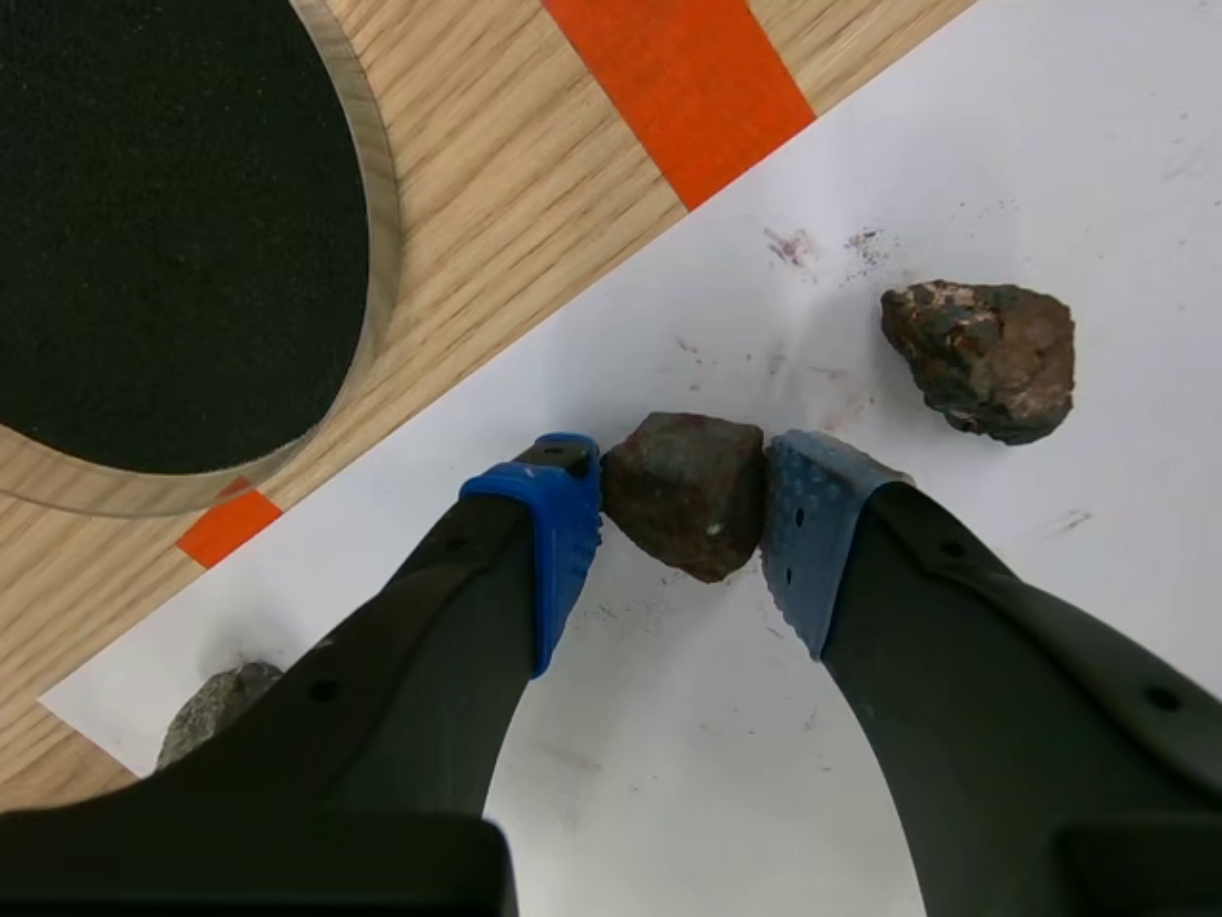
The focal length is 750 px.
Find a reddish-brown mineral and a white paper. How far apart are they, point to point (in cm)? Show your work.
Reddish-brown mineral: at (978, 356), depth: about 8.8 cm
White paper: at (1070, 155), depth: about 9.6 cm
Difference across the image: about 3.2 cm
Depth difference = 9.6 - 8.8 = 0.8 cm
Straight-line distance = sqrt(difference across the image^2 + depth difference^2) = sqrt(3.2^2 + 0.8^2) = 3.3 cm
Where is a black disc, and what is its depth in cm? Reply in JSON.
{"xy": [174, 213], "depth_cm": 10.3}
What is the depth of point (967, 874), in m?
0.086
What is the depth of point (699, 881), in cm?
15.7
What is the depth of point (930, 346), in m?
0.091
